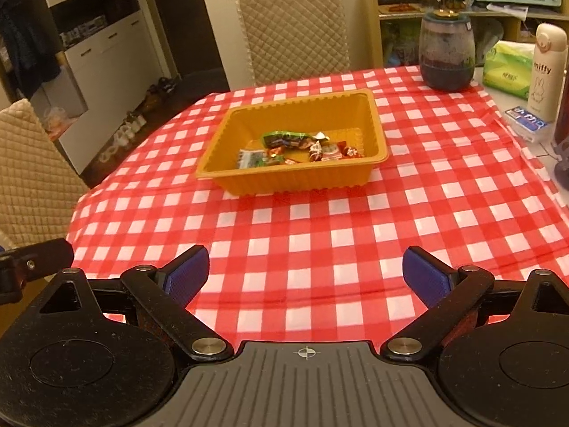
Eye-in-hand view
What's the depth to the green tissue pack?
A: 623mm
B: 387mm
A: 623mm
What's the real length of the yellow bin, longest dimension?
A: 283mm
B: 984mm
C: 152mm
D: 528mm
A: 283mm
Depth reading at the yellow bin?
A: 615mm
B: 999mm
A: 615mm
